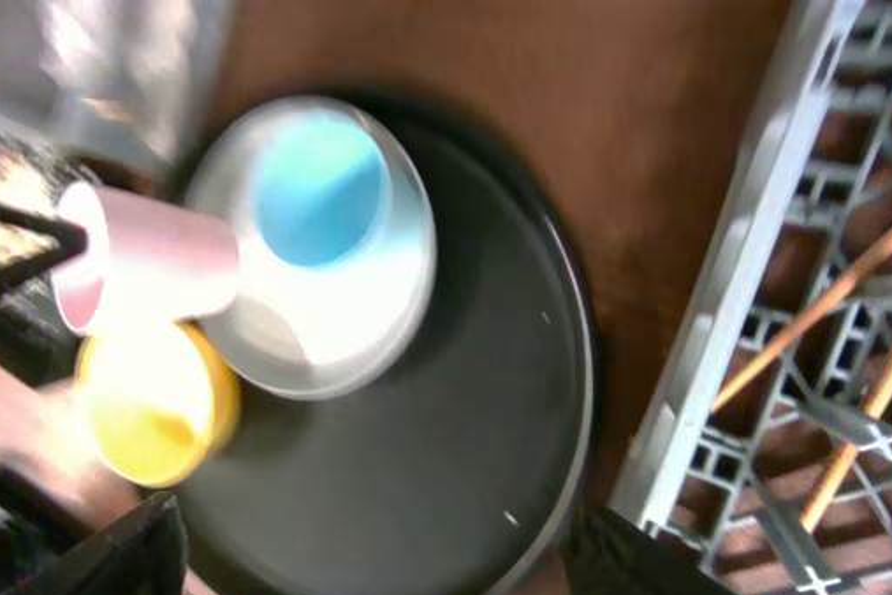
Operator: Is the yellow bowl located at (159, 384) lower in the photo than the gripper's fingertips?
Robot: no
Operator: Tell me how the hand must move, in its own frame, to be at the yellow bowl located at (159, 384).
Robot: left: 16.7 cm; down: 16.1 cm; forward: 30.7 cm
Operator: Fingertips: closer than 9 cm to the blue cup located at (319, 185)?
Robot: no
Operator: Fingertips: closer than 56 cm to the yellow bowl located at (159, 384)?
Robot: yes
